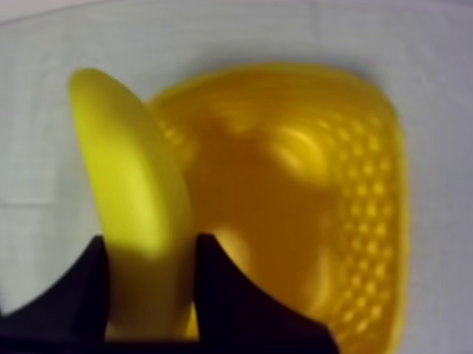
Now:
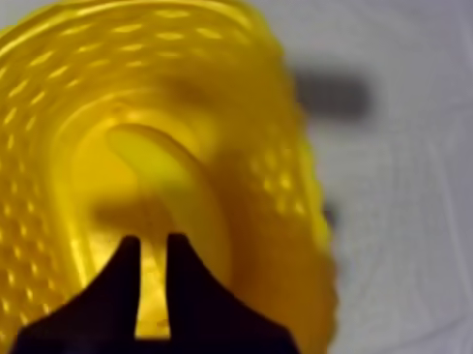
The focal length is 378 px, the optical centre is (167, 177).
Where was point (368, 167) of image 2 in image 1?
[429, 220]
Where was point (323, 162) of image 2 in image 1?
hidden
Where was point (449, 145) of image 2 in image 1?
out of view
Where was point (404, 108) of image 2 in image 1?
[465, 178]
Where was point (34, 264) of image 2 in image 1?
hidden
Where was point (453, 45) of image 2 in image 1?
out of view
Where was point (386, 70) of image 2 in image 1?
[458, 144]
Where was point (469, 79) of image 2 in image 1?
out of view
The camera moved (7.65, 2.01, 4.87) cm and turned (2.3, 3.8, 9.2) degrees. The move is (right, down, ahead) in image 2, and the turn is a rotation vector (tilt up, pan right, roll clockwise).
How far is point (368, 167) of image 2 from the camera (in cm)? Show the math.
In image 1: (429, 220)
Lens distortion: too large to triangulate
Estimated depth ≈ 23.6 cm
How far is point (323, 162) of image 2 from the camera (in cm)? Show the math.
In image 1: hidden, so can't triangulate
Estimated depth ≈ 24.1 cm
